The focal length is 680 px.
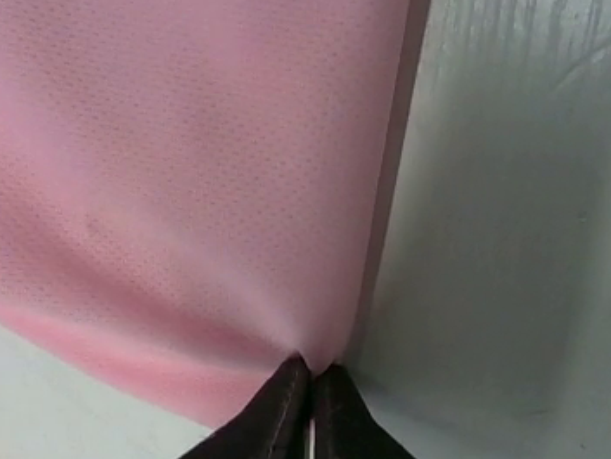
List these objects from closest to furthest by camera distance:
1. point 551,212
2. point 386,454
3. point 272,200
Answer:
point 386,454 < point 551,212 < point 272,200

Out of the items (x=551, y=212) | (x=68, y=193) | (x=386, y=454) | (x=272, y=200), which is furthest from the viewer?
(x=68, y=193)

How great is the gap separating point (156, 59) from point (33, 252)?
0.206ft

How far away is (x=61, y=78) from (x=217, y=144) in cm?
3.6

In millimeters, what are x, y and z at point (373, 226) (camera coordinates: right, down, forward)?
(13, -1, 131)

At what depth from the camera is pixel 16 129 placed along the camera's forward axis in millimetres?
154

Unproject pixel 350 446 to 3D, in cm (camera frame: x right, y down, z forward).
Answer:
(0.6, 3.0, 9.2)

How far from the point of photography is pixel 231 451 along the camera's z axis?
0.09 meters

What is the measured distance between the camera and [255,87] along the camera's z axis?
0.415 feet

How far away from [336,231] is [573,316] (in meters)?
0.05

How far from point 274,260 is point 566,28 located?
0.07 meters

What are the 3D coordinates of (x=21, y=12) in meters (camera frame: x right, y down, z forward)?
(-0.055, -0.042, 0.139)

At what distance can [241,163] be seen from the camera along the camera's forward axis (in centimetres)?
13.4

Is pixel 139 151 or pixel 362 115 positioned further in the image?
pixel 139 151

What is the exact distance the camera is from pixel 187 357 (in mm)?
164

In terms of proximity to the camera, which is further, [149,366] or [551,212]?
[149,366]

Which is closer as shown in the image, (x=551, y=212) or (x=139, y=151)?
(x=551, y=212)

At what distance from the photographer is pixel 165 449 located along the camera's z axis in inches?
7.30

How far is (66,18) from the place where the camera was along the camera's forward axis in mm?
136

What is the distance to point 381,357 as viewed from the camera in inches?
5.57

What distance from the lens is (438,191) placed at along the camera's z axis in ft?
0.40

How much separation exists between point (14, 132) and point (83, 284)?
0.04 metres
